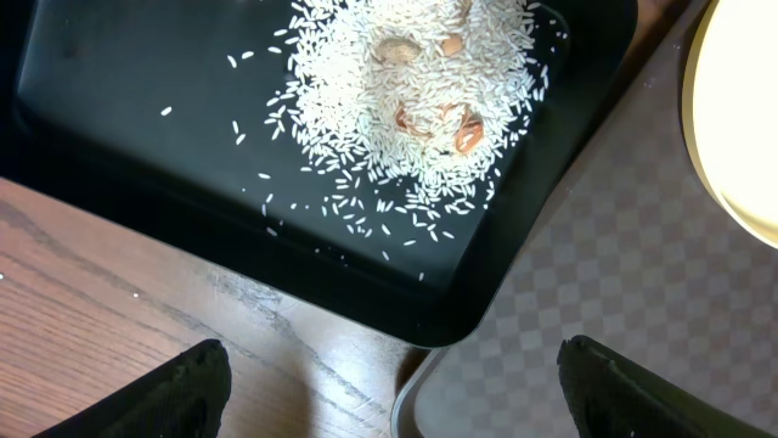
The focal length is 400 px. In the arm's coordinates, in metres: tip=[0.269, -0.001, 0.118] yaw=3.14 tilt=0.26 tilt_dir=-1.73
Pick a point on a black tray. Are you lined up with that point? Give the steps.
Black tray: at (152, 178)
Going straight down, the gripper lands at: (381, 236)
Error right in the picture ≈ -0.122 m
Error up in the picture ≈ 0.032 m
Picture right, in the arm's axes = (cos(yaw), sin(yaw)) = (cos(3.14), sin(3.14)) = (-1.000, 0.002)
Picture up, in the arm's axes = (-sin(yaw), cos(yaw)) = (-0.002, -1.000)
Move = error right · picture right + error up · picture up = -0.122 · (-1.000, 0.002) + 0.032 · (-0.002, -1.000) = (0.122, -0.032) m
New position = tip + move = (0.269, -0.001) + (0.122, -0.032) = (0.391, -0.033) m
Length of the move = √(0.122² + (-0.032)²) = 0.126 m
Lined up (within 0.02 m)? 0.126 ≥ 0.02, so no
